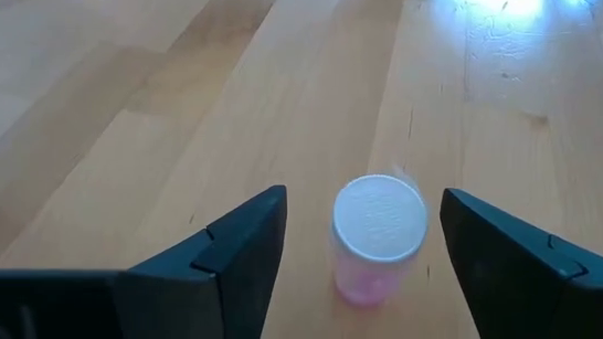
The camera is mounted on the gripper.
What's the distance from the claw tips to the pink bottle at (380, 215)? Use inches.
Approximately 0.5 in.
